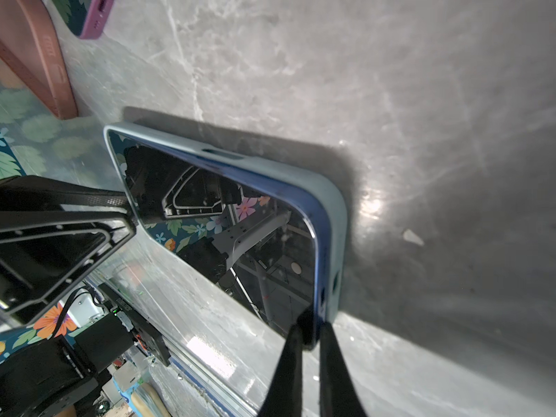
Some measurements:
Does the camera see point (214, 169) from a shorter distance than point (270, 71)? No
Does the camera see point (128, 195) from a shorter distance than point (463, 275)? No
Does the camera see point (104, 365) from a shorter distance than point (482, 337)? No
how far is it point (270, 71) to point (214, 169)
Answer in centimeters. Reply in plain English. approx 4.0 cm
